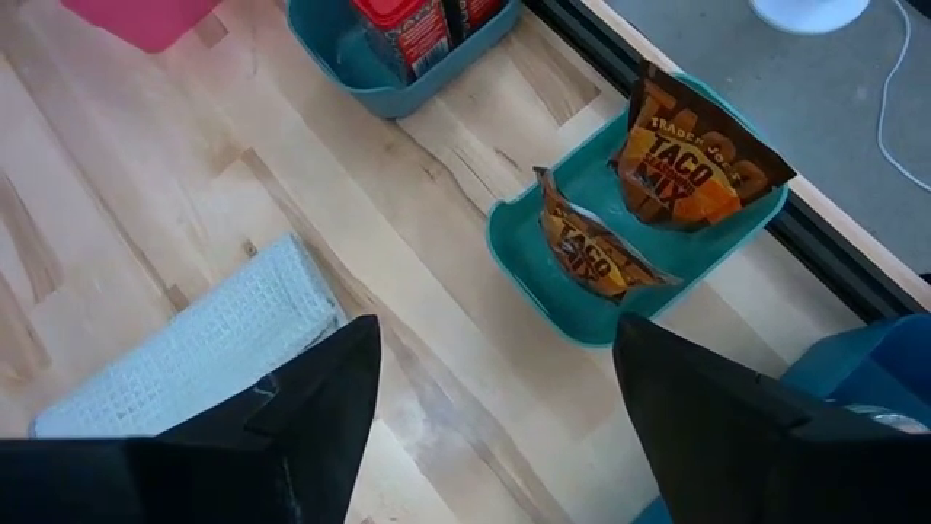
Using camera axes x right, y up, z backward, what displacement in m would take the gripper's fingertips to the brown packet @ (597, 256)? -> 0.056, 0.020, -0.126
